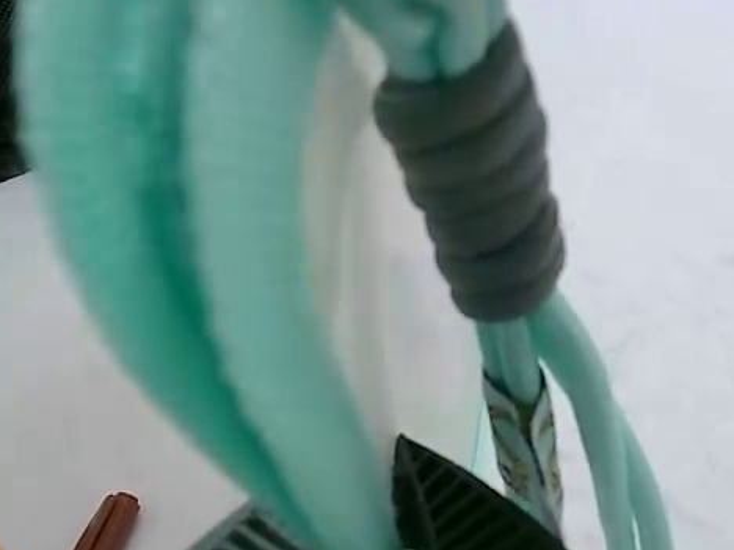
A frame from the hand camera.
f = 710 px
**Estimate depth: the surface at <43, 466>. I need it in cm. A rough figure will do.**
Looks like 24 centimeters.

**Say which is nearer to the lens: the surface at <684, 190> or the surface at <165, 528>.**
The surface at <165, 528> is nearer the lens.

**Along the viewing direction, how far away is the surface at <640, 138>? I need it in cm. A rough figure will do.**
It's roughly 28 centimeters from the lens.

**The surface at <694, 268> and the surface at <706, 458>: which one is nearer to the camera?**
The surface at <706, 458> is closer to the camera.

**Estimate the distance between the camera and the surface at <711, 464>. I need it in cm. A rough figure will do.**
It's 21 centimeters away.

**If I drew a straight line from the surface at <640, 138> to the surface at <694, 268>, how long would it be? I need it in cm. A rough figure will do.**
Close to 6 centimeters.

